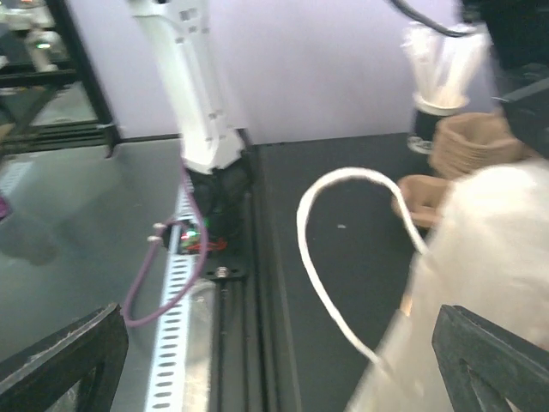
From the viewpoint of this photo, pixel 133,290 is 47.6 cm away.
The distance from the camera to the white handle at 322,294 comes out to 45.7 cm.
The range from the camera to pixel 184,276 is 49.2 cm.
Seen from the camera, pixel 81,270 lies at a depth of 51.1 cm.
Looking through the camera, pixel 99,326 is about 8.2 cm away.
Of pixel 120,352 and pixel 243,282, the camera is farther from pixel 243,282.
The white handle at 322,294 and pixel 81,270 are 36.7 cm apart.
